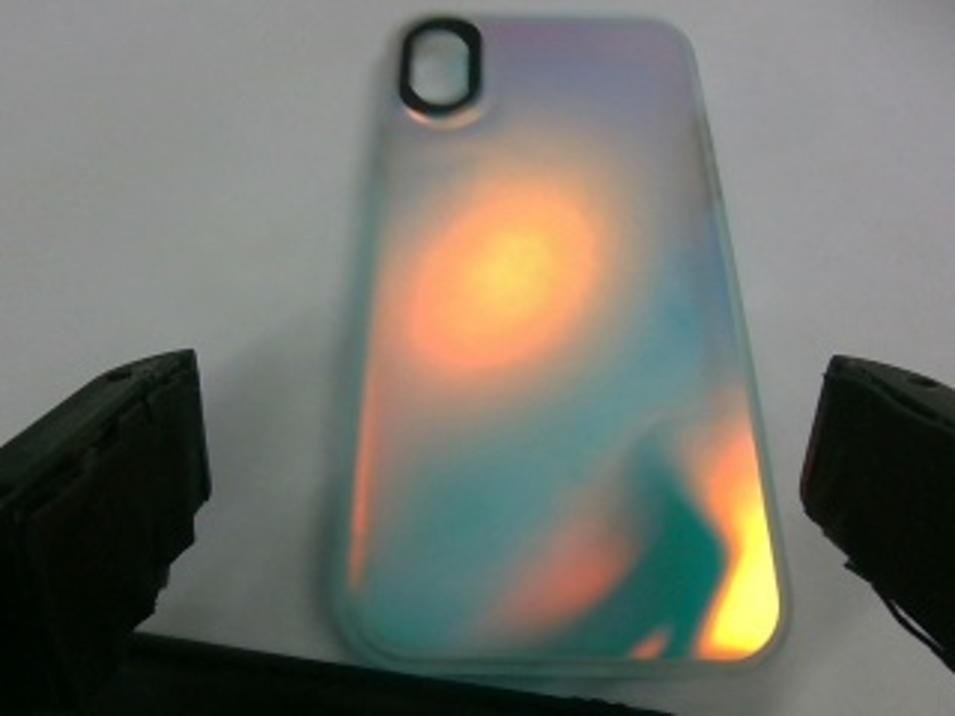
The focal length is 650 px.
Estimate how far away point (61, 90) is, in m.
0.164
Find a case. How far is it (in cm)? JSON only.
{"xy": [562, 544], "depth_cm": 11.9}
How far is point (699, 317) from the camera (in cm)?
13.8
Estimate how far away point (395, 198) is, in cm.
15.1
